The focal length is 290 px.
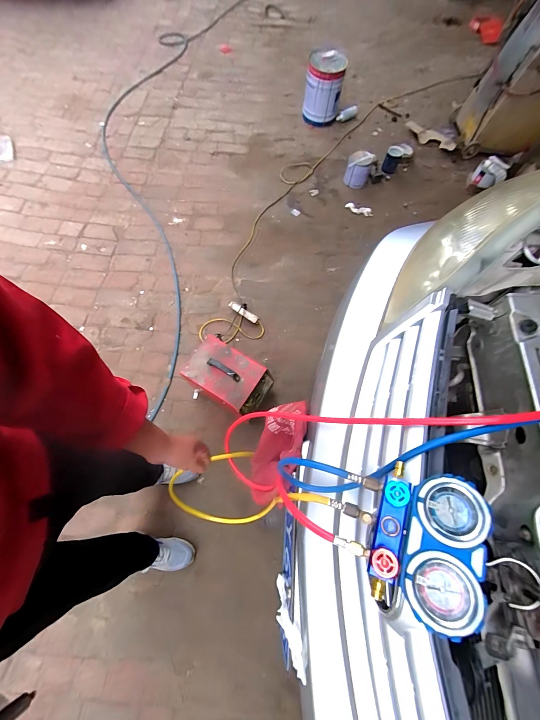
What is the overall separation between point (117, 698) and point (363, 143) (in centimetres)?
338.4

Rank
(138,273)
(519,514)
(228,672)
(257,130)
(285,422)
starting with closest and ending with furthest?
(519,514), (285,422), (228,672), (138,273), (257,130)

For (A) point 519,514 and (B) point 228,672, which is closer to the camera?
(A) point 519,514

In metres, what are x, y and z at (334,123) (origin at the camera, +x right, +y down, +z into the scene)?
(0.495, -1.810, 2.212)

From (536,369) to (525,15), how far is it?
2.314 meters

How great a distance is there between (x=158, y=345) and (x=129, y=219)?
2.865 ft

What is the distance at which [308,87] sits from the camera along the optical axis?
6.616 ft

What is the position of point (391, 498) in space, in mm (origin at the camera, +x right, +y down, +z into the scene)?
(155, 177, 369)

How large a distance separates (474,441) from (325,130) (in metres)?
2.581

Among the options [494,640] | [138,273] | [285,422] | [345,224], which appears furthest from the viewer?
[345,224]

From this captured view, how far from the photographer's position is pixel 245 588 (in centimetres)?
115.2

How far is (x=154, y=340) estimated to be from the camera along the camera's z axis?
5.010 feet

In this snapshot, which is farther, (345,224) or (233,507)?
(345,224)

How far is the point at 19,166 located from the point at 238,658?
2.994m

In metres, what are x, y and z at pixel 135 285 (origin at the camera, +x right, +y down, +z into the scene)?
(-0.763, -0.424, 1.648)

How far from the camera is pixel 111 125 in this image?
7.009 feet

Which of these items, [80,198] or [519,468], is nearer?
[519,468]

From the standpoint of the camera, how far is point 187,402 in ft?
4.760

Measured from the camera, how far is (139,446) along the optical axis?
0.532 meters

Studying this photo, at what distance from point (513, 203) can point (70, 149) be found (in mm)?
2617

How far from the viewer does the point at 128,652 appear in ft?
3.560

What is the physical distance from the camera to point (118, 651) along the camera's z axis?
1.084 meters

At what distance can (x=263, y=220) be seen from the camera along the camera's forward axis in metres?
1.875
